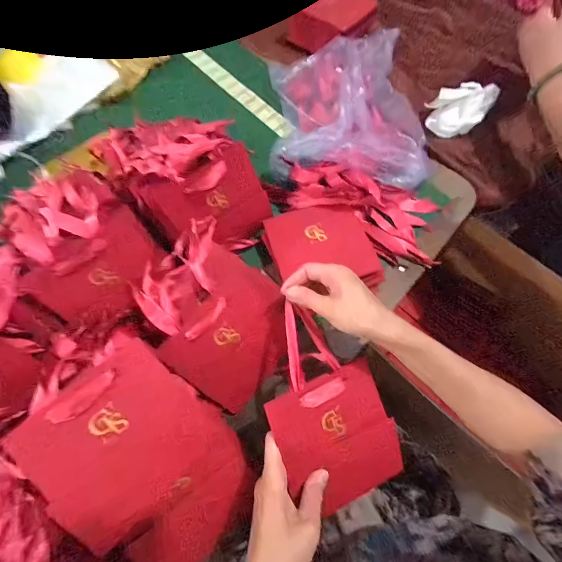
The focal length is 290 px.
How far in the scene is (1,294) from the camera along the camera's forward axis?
0.334 metres

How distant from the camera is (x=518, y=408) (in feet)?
0.980

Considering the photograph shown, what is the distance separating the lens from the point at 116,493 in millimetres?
281

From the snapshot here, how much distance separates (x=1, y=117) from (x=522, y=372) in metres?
1.234

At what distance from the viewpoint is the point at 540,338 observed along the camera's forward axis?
650 mm

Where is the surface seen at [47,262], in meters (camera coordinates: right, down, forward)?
(-0.279, -0.022, 0.343)

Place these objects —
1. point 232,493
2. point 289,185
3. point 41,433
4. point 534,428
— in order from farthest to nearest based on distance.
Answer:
point 289,185
point 232,493
point 534,428
point 41,433

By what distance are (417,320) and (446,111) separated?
43.4 cm

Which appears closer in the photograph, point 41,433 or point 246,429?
point 41,433

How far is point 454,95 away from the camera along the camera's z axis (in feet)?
1.750

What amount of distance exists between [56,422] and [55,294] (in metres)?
0.165

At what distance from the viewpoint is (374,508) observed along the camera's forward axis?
397 mm

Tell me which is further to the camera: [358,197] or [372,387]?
[358,197]

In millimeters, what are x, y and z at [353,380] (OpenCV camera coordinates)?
(85, 117, 339)

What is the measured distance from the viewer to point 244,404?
0.376 meters

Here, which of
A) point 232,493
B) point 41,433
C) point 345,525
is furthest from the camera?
point 345,525

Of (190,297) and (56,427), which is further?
(190,297)

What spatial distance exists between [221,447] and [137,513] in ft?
0.323

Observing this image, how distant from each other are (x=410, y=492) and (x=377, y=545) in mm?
107

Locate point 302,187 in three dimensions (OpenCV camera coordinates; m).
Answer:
(0.036, -0.155, 0.478)

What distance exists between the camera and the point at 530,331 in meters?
0.659

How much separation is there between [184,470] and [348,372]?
21.8 centimetres

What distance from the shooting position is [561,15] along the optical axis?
0.464m
